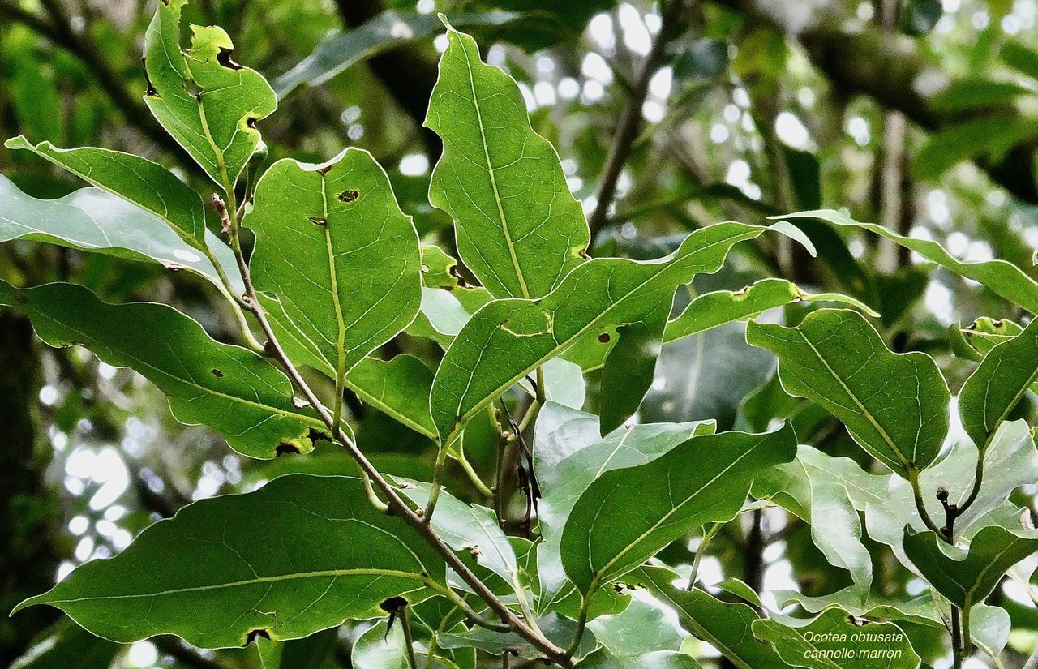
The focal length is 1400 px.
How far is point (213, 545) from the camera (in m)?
0.41
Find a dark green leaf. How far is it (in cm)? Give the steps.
Pixel: (252, 568)
Edge pixels: (19, 605), (423, 542)
Size in pixels = √((423 - 19)² + (605 - 542)²) = 409 px
Real size ≈ 12.0 cm
Depth = focal length · real size / size in pixels = 1400 · 12.0 / 409 = 41.1 cm
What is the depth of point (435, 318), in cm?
48.0
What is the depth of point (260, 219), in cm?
39.1
